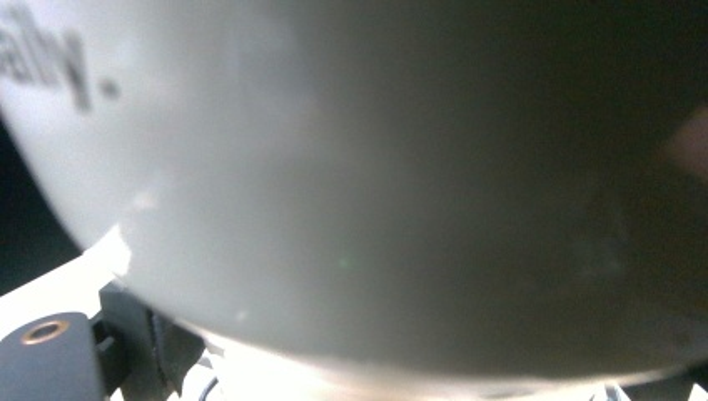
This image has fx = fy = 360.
What distance is pixel (79,274) from the camera at? Answer in a sentence.
The depth of pixel (79,274) is 46 cm.
Tell me the distance from the viewpoint to pixel (144,368). Answer in a sentence.
From where the picture was taken, pixel (144,368) is about 7 cm away.
Let me check the distance from pixel (144,368) to pixel (107,331). Answer in a sentence.
The estimated distance from pixel (107,331) to pixel (144,368) is 1 cm.
does the camera sit more than 11 cm from pixel (136,338)
(Y/N)
N
Which is nearer to the camera, would you say: pixel (107,331) or pixel (85,263)? Answer in a sentence.
Out of pixel (107,331) and pixel (85,263), closest to the camera is pixel (107,331).
What's the spatial distance between pixel (85,263) and pixel (126,318)? Answer in a sentence.
Measured point to point, pixel (85,263) and pixel (126,318) are 52 cm apart.
Judge whether pixel (126,318) lies more than 3 cm away from the camera. (Y/N)
Y
